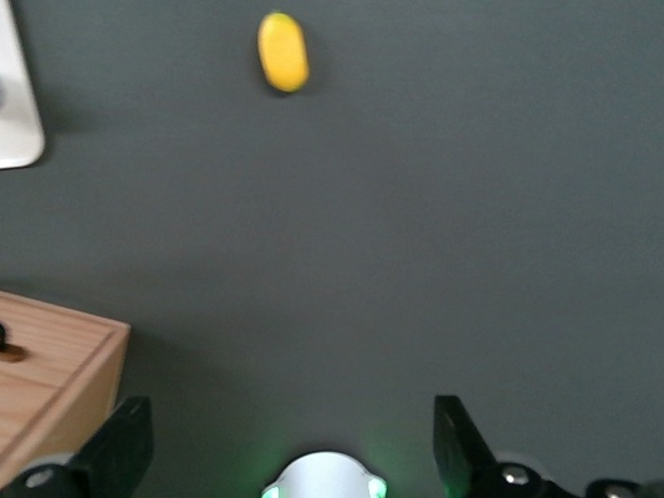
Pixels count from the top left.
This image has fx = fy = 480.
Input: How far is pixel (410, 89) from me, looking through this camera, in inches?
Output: 22.7 in
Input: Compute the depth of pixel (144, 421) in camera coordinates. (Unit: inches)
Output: 5.5 in
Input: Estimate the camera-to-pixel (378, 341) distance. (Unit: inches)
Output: 26.6 in
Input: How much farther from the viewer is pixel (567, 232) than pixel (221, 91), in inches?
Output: 3.5 in
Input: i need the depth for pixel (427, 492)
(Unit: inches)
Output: 30.0 in
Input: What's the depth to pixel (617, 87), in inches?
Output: 23.5 in
